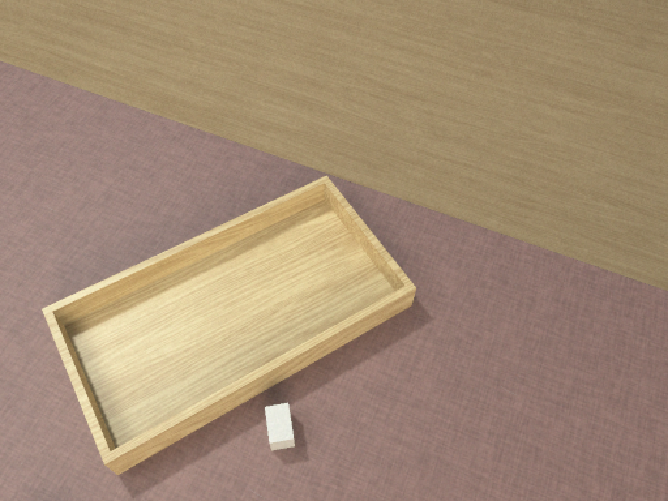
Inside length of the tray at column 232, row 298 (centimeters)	31
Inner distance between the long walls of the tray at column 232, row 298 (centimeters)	16
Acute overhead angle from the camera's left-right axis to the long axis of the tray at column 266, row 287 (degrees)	32
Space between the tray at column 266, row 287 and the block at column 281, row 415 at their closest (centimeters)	2
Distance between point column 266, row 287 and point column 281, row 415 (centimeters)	14
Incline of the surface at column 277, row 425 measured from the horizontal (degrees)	0
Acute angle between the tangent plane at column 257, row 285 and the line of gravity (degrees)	90
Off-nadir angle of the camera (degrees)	33
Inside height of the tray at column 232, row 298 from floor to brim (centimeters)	3
